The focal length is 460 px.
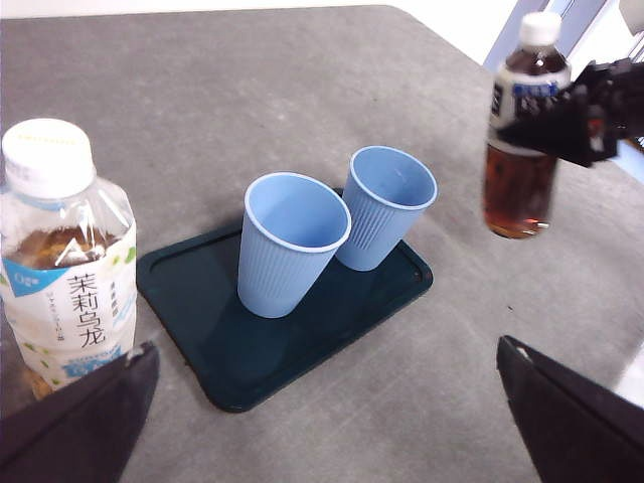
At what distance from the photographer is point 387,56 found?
0.862 metres

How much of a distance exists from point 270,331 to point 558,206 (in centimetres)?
50.9

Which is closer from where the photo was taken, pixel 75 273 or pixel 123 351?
pixel 75 273

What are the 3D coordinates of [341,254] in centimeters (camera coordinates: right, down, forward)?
(1.2, 1.2, 46.3)

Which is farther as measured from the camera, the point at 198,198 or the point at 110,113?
the point at 110,113

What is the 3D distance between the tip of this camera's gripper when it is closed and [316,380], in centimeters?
27.2

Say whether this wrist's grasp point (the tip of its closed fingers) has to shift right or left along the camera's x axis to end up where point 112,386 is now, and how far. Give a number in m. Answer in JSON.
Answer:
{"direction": "left", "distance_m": 0.048}

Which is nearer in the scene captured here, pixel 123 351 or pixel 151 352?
pixel 151 352

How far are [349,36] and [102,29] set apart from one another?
17.23 inches

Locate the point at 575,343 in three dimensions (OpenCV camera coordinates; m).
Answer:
(0.269, 0.111, 0.504)

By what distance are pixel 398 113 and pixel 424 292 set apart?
36.4cm

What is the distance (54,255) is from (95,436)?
0.123 metres

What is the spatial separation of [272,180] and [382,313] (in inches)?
6.82

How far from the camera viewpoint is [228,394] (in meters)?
0.346

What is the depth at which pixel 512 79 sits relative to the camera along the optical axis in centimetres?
37.4

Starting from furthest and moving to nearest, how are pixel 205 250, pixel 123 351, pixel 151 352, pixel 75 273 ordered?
pixel 205 250
pixel 123 351
pixel 75 273
pixel 151 352

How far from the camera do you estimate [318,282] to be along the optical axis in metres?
0.448

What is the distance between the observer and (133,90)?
565mm

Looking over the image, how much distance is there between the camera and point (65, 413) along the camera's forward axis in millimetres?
86

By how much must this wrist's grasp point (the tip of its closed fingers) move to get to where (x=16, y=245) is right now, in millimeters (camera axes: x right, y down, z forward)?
(-130, -28, 65)

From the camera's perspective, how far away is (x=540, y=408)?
99 mm

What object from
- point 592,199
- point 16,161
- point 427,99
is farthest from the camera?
point 427,99

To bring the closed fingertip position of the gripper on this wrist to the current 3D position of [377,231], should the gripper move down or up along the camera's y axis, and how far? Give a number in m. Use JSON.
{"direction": "up", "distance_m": 0.039}

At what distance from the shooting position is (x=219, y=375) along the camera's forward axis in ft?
1.168

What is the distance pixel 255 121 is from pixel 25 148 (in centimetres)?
44.6

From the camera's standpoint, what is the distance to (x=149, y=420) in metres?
0.324

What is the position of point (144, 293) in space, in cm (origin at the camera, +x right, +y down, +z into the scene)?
(-15.5, 4.3, 38.2)
